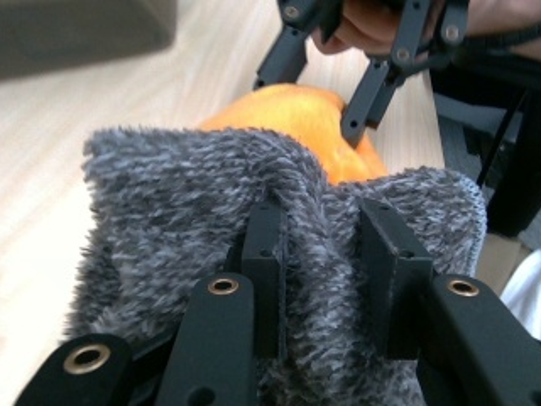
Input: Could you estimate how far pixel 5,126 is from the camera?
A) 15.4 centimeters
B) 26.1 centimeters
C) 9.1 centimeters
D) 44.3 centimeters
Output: B
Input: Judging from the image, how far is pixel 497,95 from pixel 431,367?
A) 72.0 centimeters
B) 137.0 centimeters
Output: B
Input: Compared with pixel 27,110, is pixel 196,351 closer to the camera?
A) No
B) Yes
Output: B
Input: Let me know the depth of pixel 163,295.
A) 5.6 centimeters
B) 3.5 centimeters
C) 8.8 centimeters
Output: C
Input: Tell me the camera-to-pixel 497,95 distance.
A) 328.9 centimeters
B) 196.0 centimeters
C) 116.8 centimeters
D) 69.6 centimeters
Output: C
